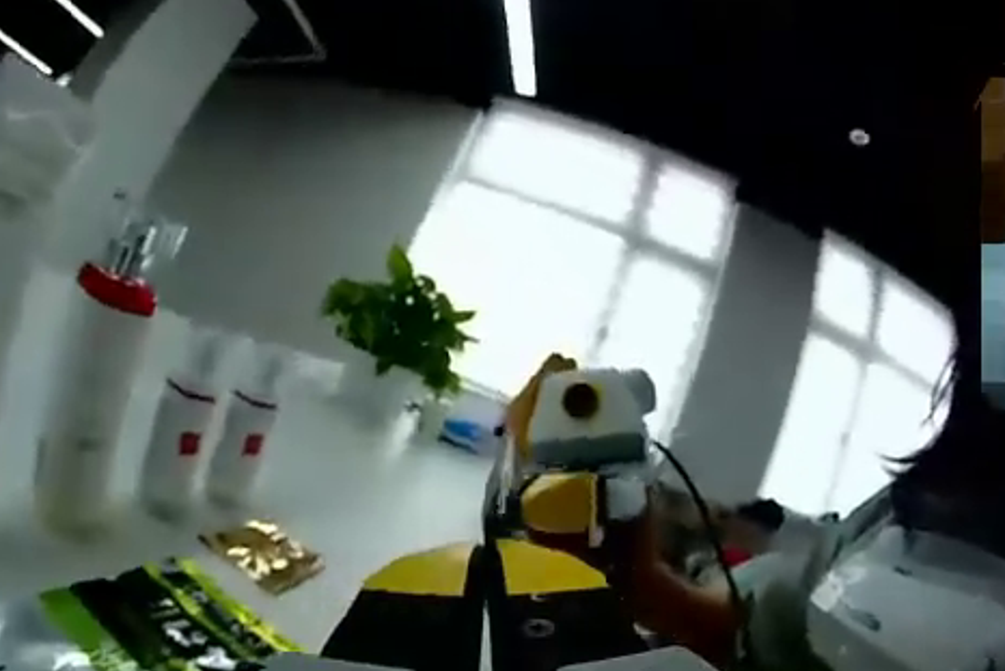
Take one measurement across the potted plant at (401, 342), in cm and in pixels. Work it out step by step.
Real size ≈ 31.4 cm
Edges: (364, 281), (434, 395)
Size in the image = √((434 - 364)² + (395 - 281)²) = 134 px
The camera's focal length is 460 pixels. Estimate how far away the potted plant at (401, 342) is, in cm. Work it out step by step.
Depth = focal length · real size / size in the image = 460 · 31.4 / 134 = 107.8 cm
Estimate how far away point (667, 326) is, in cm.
244.3
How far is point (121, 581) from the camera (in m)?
0.134
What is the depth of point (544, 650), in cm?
6.3
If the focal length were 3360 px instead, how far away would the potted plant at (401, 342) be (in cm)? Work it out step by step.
Depth = focal length · real size / size in the image = 3360 · 31.4 / 134 = 787.3 cm
